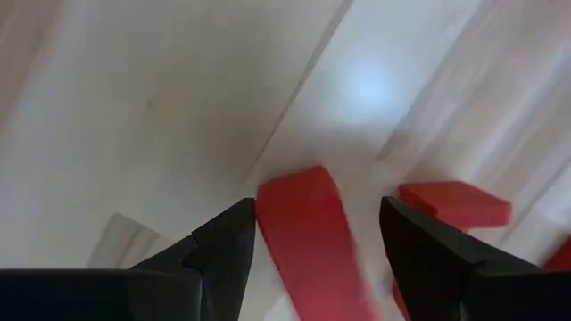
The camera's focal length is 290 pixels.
Could you work out how far sideways the hand has to go to line up with the red block at pixel [302, 219] in cm? Answer in a sentence.
Answer:
It's 0.6 cm to the left.
What is the distance between the camera and the red block at pixel [302, 219] in cm? Tell me briefly.
Answer:
Roughly 10.2 cm from the viewpoint.
